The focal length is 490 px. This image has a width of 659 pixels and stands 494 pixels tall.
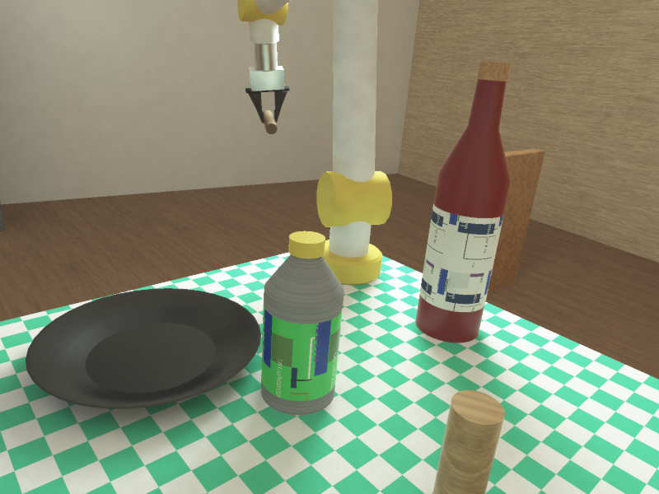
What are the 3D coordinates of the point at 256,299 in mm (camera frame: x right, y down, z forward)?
(-93, 67, 623)

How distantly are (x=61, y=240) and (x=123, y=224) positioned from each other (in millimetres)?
363

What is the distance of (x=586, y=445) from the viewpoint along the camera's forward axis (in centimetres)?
41.9

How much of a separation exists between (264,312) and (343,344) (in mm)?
152

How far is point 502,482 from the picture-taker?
37.5cm

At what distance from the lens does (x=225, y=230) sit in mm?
2799

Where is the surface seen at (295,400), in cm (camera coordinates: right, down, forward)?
(-2.9, 13.2, 42.2)

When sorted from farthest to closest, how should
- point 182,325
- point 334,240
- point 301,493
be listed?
point 334,240, point 182,325, point 301,493

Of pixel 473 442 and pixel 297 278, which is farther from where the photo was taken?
pixel 297 278

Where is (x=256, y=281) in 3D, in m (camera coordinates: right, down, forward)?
(-0.100, 0.048, 0.670)

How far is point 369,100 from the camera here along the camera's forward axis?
0.641 metres

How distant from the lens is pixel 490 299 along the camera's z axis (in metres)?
2.211

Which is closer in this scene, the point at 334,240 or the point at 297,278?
the point at 297,278

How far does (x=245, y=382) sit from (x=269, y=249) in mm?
2120

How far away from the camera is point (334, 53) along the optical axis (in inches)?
25.31

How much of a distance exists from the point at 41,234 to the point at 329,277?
260.0 cm

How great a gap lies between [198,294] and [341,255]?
8.24 inches

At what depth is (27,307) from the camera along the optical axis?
72.64 inches

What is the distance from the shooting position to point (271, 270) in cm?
70.9

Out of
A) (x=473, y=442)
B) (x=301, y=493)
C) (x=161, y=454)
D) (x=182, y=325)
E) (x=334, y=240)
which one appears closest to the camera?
(x=473, y=442)

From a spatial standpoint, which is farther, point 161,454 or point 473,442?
point 161,454

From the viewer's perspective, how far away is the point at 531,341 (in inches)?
22.69

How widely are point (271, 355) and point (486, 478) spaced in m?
0.189
